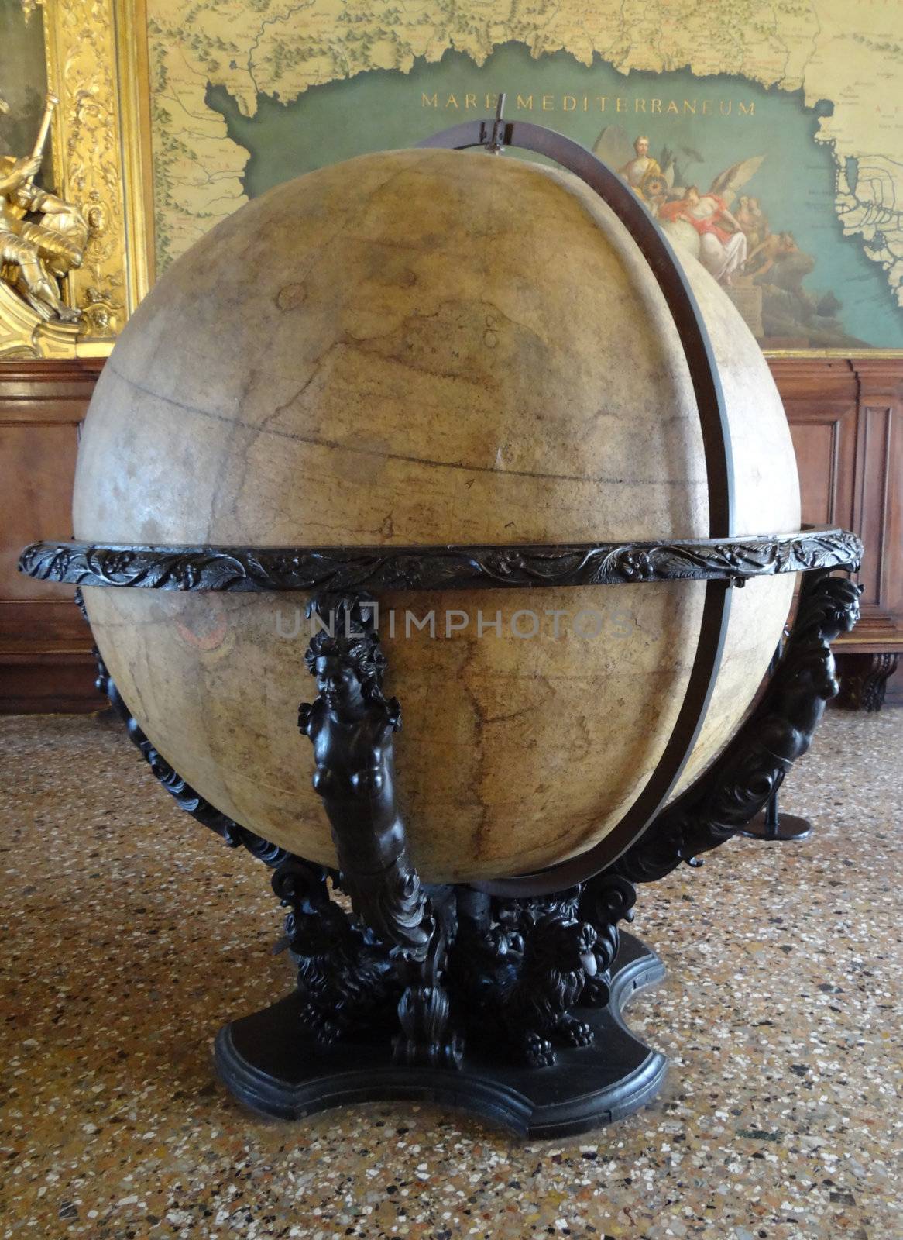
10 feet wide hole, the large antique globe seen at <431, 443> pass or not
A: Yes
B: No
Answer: A
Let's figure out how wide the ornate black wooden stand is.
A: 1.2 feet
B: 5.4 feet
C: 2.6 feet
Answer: B
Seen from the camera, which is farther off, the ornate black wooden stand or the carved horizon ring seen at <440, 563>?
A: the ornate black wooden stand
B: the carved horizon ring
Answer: A
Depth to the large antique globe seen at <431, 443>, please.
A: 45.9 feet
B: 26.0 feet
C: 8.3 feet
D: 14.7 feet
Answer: C
